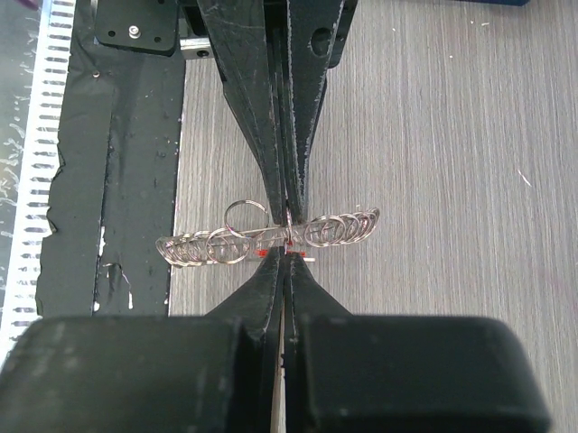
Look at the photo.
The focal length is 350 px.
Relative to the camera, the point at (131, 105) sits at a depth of 32 cm.
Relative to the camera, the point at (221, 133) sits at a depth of 33 cm.
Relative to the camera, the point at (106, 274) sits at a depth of 30 cm.
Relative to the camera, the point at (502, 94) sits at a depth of 40 cm.
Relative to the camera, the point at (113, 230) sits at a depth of 30 cm.
